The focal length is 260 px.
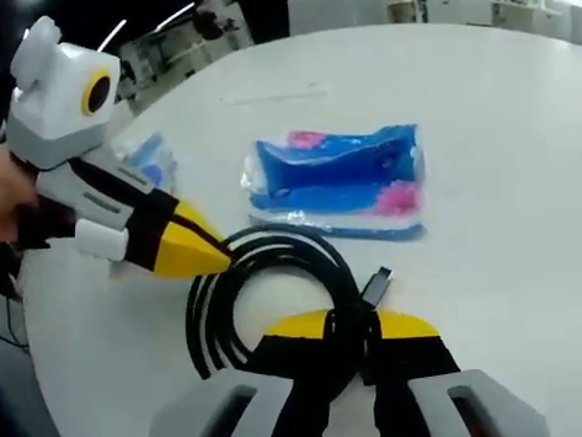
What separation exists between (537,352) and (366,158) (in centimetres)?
16.3

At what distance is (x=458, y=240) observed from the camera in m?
0.131

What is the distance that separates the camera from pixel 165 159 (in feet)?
1.044

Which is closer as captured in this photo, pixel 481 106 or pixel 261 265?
pixel 261 265

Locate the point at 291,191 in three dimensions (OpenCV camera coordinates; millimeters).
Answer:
(0, -21, 201)

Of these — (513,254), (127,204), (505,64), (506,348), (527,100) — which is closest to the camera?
(506,348)

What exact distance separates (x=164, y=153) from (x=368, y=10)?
982 mm

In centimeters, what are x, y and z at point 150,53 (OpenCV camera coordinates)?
(-300.1, -306.7, 385.4)

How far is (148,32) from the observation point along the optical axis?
3.706 meters

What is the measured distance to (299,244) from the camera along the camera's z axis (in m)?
0.156

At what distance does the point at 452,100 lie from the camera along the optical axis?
0.745 ft

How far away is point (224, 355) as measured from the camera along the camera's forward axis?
0.133 meters

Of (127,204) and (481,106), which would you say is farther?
(481,106)

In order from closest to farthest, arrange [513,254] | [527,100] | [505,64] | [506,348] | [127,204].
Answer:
1. [506,348]
2. [513,254]
3. [127,204]
4. [527,100]
5. [505,64]

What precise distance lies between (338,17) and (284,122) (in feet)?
3.005

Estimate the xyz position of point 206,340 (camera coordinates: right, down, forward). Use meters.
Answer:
(-0.055, 0.074, 0.142)

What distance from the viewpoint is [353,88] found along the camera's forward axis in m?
0.313

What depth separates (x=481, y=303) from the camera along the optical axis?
103 millimetres

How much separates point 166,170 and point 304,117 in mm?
180

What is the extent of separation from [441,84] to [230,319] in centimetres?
34.1

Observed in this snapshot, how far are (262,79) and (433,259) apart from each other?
0.481 meters

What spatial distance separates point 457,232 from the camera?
0.135 metres
